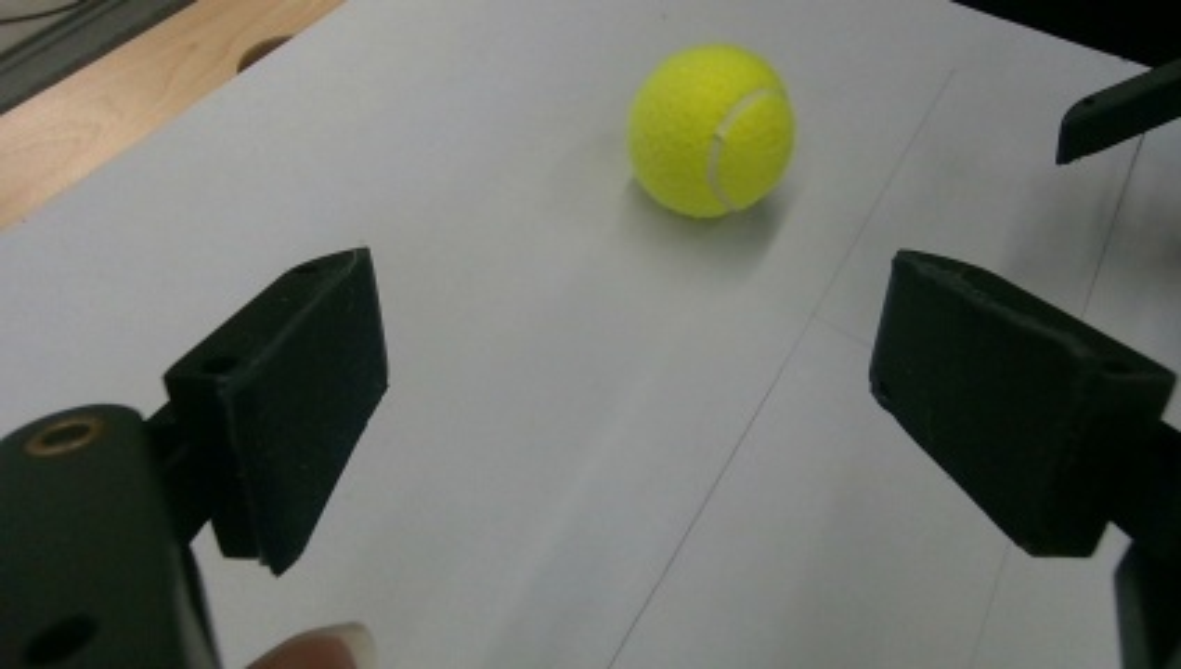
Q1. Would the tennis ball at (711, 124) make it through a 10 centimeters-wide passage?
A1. yes

